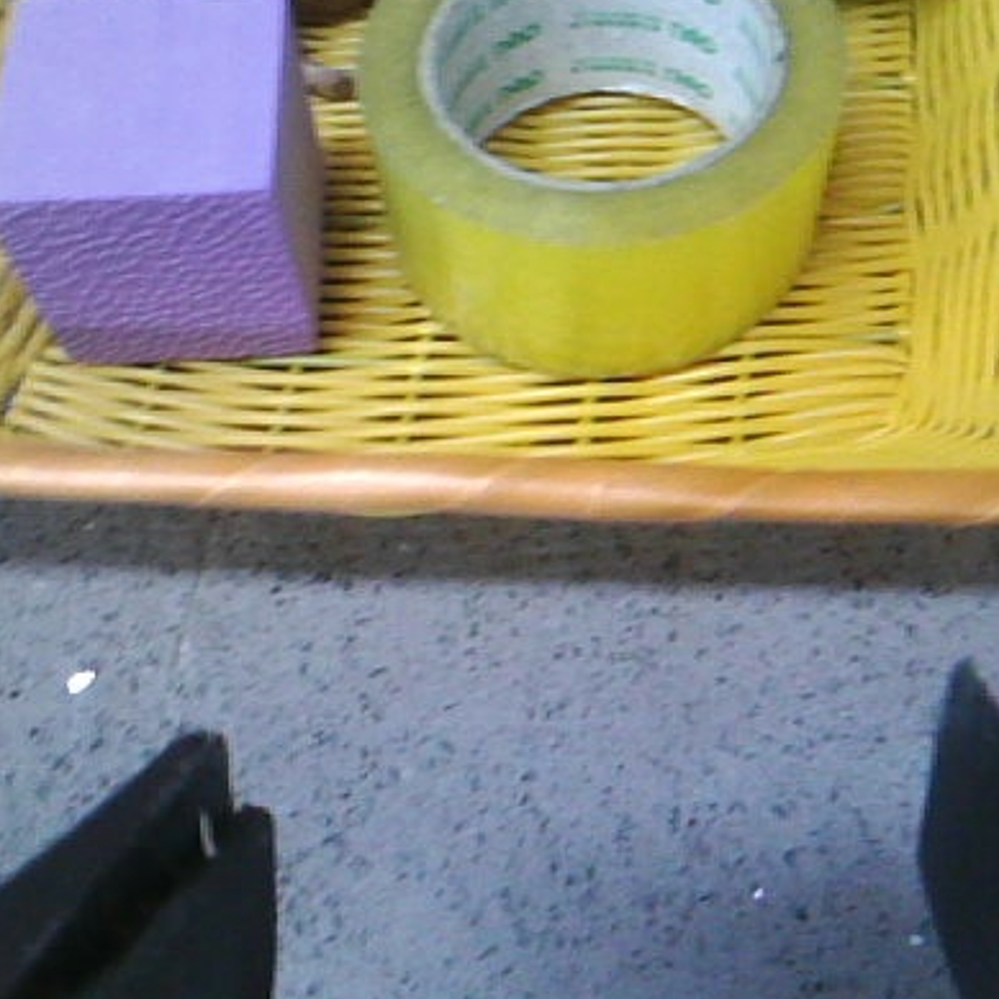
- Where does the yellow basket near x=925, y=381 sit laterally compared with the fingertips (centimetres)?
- 7.9 centimetres right.
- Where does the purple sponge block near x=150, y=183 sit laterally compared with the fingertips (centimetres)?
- 8.8 centimetres left.
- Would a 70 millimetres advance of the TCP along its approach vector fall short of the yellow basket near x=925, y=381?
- yes
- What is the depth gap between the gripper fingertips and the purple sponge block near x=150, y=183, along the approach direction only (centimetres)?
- About 16.4 centimetres.
